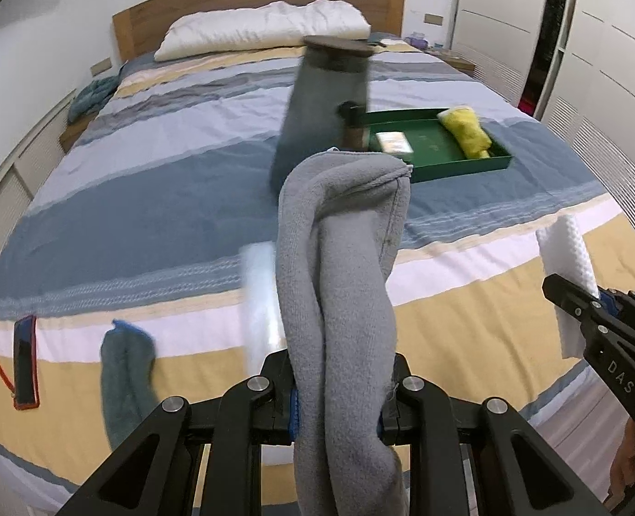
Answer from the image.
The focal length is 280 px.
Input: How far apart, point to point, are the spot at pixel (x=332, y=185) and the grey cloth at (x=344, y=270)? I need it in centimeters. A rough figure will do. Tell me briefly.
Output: Best guess: 4 centimeters.
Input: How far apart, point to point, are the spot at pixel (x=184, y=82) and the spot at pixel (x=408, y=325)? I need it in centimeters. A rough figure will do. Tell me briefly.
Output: Best guess: 114 centimeters.
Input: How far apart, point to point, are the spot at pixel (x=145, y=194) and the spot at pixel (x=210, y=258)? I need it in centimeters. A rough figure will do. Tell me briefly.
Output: Best guess: 23 centimeters.
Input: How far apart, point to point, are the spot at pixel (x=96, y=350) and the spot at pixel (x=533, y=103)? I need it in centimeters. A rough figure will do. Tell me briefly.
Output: Best guess: 217 centimeters.
